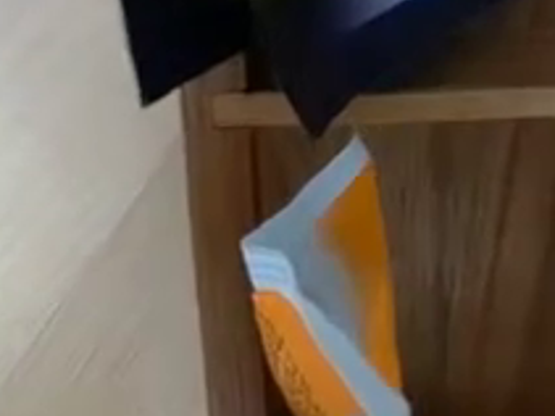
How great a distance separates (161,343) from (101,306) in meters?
0.014

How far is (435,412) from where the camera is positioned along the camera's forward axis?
16.4cm

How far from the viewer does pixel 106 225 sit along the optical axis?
15.4 centimetres

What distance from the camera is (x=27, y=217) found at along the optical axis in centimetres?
15.4

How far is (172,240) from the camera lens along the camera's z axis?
0.155 m

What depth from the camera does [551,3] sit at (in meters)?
0.137

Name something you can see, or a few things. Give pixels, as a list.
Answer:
- orange band (327, 327)

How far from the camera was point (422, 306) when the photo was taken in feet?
0.515

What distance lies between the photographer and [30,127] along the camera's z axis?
148mm

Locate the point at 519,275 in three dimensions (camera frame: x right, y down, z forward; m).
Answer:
(0.043, 0.012, 0.155)

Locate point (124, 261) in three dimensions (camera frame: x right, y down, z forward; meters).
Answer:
(-0.028, 0.010, 0.157)

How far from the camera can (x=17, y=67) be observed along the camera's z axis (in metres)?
0.145
